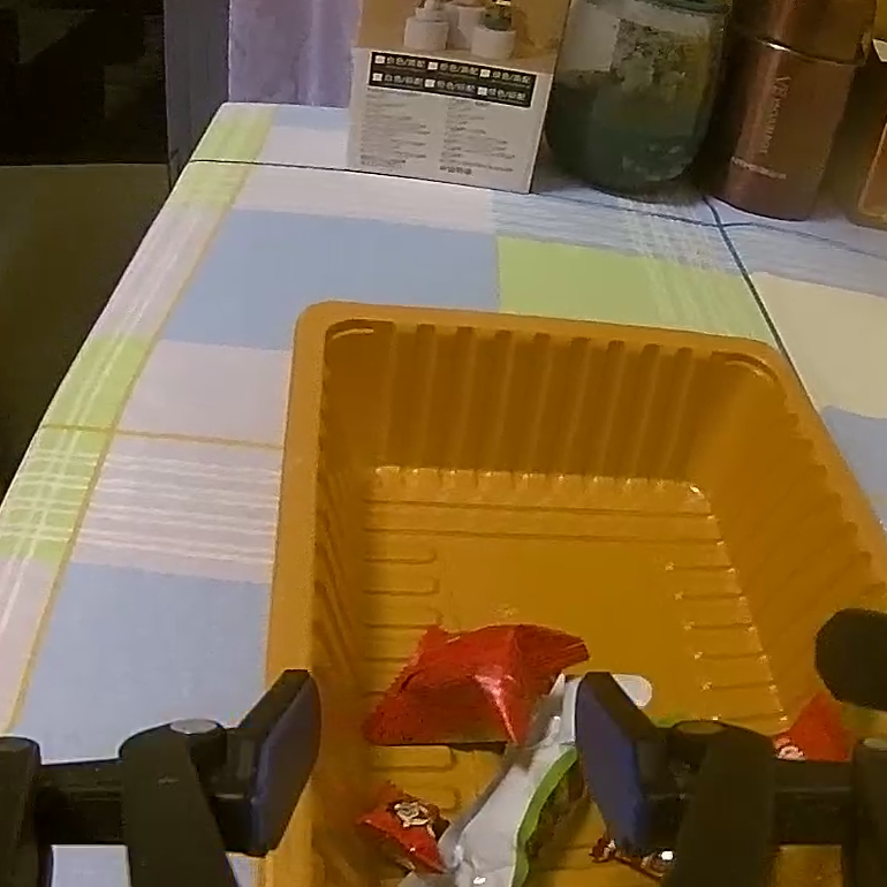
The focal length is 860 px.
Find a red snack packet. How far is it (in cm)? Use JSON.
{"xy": [470, 684], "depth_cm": 25.0}
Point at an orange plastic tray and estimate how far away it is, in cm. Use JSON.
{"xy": [643, 492], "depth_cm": 37.7}
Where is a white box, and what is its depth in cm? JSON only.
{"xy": [463, 8], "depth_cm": 48.8}
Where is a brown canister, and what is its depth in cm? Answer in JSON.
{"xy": [803, 23], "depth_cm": 52.0}
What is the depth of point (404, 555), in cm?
33.1
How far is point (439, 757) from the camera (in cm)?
27.1
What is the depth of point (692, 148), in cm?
58.6
